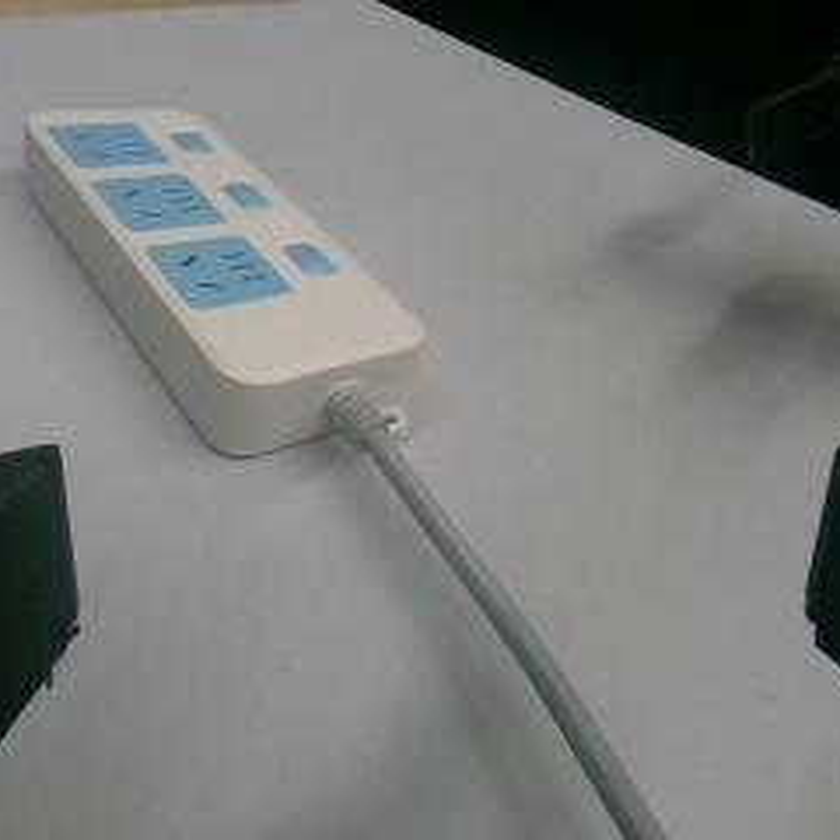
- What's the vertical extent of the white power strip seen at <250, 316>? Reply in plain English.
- I'd say 0.029 meters.
